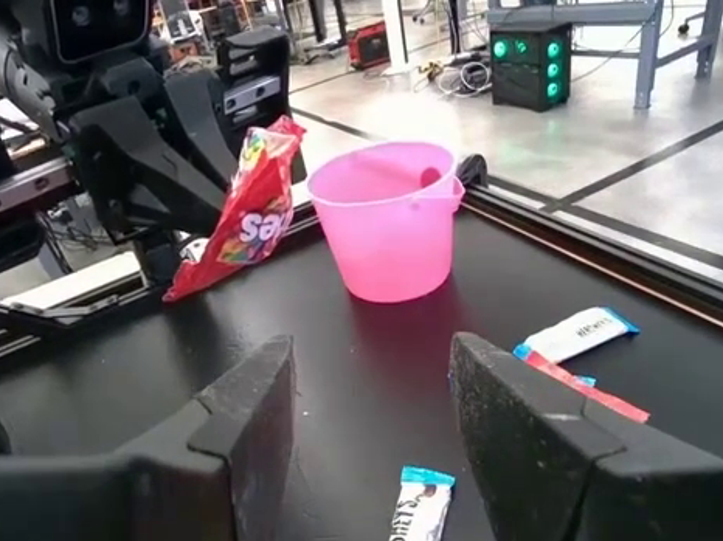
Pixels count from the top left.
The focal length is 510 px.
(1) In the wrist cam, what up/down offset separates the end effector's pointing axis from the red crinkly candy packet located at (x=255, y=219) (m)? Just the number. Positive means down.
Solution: -0.015
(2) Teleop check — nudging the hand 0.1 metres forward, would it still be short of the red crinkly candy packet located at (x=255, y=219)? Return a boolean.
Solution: False
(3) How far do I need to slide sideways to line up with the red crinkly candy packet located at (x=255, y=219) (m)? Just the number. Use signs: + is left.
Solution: +0.033
